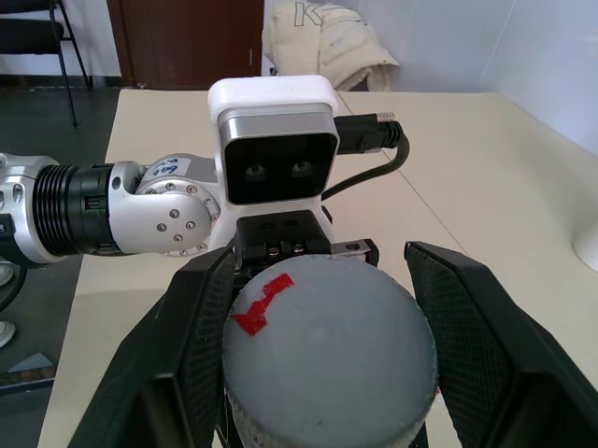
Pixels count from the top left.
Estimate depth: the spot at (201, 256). The depth is 0.088 meters.
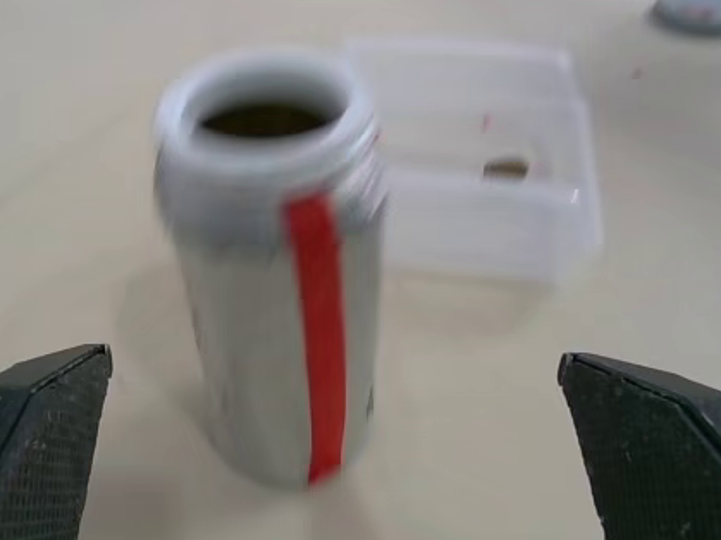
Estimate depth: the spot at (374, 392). The depth is 0.211 meters.
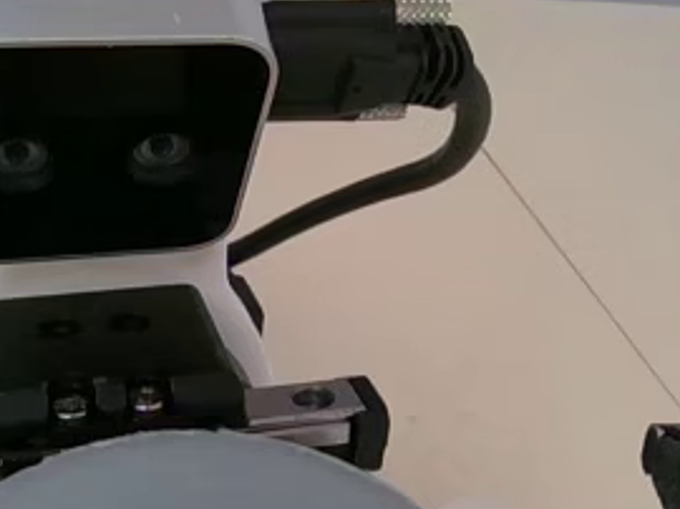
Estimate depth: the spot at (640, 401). The depth is 0.430 meters.
